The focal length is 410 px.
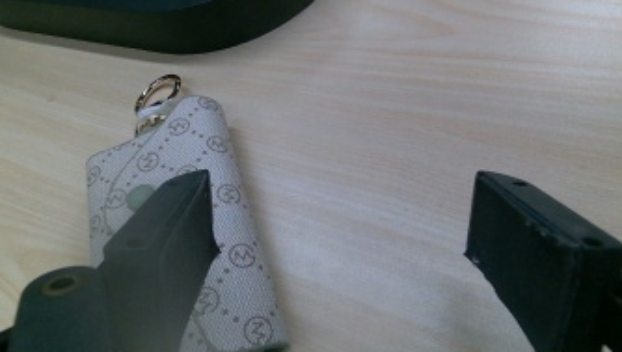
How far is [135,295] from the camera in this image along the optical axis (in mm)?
66

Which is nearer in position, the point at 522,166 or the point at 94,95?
the point at 522,166

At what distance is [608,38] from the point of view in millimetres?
167

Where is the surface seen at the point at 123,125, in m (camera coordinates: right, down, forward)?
(-0.096, -0.026, 0.205)

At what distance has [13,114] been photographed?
0.757ft

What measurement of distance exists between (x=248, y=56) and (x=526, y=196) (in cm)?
16.4

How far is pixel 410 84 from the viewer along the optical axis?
178 mm

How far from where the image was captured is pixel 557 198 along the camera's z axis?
0.460 ft

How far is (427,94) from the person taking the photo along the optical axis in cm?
17.4

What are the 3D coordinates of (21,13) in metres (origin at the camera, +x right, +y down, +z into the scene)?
(-0.186, -0.104, 0.253)

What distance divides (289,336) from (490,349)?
63mm

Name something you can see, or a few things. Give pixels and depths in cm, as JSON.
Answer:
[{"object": "monogrammed key pouch", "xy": [237, 284], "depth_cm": 12.4}]

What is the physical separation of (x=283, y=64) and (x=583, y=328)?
167 millimetres

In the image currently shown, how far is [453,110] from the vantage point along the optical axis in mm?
167

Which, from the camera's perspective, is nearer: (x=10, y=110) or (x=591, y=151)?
(x=591, y=151)

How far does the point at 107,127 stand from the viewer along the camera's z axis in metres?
0.21

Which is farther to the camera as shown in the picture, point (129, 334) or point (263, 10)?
point (263, 10)

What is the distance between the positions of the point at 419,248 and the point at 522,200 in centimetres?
6.5
